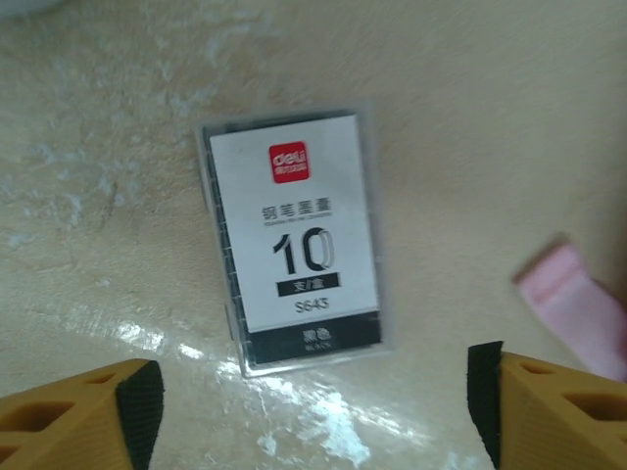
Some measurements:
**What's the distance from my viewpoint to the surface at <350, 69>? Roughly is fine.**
About 13 centimetres.

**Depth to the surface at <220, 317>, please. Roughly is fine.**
About 14 centimetres.

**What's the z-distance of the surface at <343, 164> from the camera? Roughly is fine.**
About 12 centimetres.

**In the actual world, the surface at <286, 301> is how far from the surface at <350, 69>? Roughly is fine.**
About 8 centimetres.

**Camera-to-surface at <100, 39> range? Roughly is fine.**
About 12 centimetres.

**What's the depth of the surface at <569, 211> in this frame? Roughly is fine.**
About 14 centimetres.

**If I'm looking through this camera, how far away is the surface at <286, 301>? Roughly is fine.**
About 13 centimetres.

